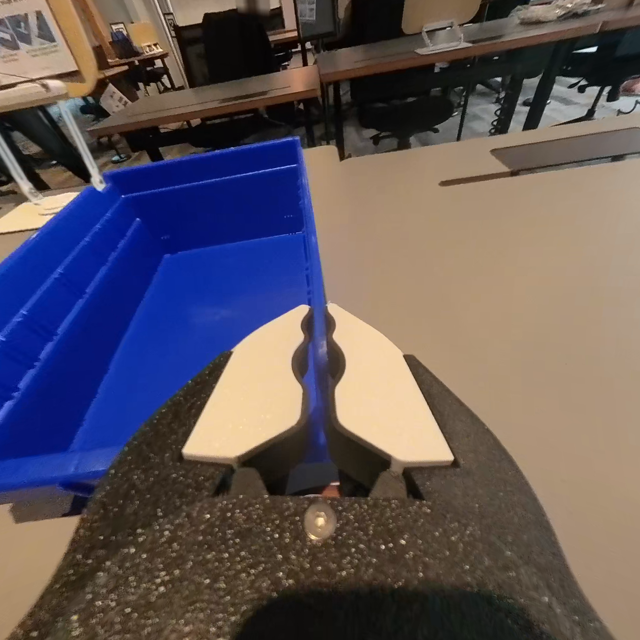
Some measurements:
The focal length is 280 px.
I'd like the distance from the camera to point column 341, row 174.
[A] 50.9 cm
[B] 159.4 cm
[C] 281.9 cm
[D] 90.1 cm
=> A
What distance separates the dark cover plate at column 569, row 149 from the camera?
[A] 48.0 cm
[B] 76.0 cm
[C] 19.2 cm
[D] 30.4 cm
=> A
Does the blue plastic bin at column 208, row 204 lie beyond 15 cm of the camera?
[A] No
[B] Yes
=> B
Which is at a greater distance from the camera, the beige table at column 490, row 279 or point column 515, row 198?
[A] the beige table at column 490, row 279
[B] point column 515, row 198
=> B
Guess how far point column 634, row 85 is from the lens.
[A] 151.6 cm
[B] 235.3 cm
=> B
